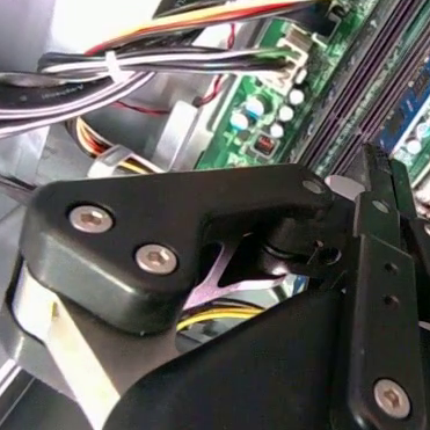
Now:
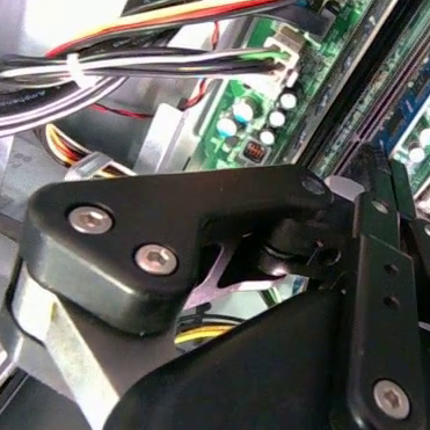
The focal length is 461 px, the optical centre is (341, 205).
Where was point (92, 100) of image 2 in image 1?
[123, 93]
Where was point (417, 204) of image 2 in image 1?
[415, 197]
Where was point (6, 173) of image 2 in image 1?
[40, 161]
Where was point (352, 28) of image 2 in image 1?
[355, 31]
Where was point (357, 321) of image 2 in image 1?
on the gripper
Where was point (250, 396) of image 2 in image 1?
on the gripper
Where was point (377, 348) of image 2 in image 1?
on the gripper
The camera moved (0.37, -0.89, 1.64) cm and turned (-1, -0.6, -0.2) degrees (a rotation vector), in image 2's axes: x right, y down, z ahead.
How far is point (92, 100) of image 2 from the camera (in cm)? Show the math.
Match in image 1: (123, 93)
Lens distortion: small
Corrected for the turn = (123, 93) rotated by (1, 0.6, 0.2) degrees = (128, 84)
Disparity in x = 128 - 92 = 36 px
Pixels from centre = 128 - 341 = -213 px
Depth = (focal length · move right - pixels from centre · move ahead) / disparity = (461 · 0.37 - (-213) · 1.64) / 36 = (170.57 - (-349.32)) / 36 = 519.89 / 36 = 14.4 cm
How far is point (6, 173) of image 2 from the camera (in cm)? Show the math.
Match in image 1: (40, 161)
Lens distortion: too large to triangulate
Depth ≈ 16.0 cm
